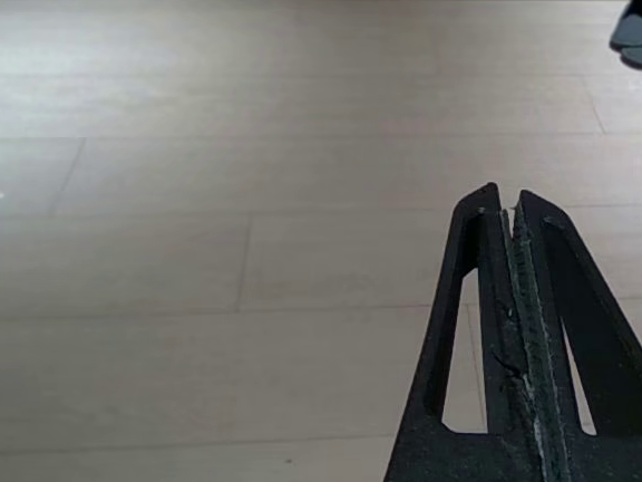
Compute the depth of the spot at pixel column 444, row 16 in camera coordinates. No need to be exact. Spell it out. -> one hundred fifty-five centimetres
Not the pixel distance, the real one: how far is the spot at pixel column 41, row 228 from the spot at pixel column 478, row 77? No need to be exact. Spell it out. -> eighty centimetres
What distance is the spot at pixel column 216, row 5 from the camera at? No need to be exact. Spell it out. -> one hundred sixty-three centimetres
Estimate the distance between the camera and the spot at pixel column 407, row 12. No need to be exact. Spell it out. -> one hundred fifty-seven centimetres
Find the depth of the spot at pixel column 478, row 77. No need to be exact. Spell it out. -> one hundred thirty-eight centimetres
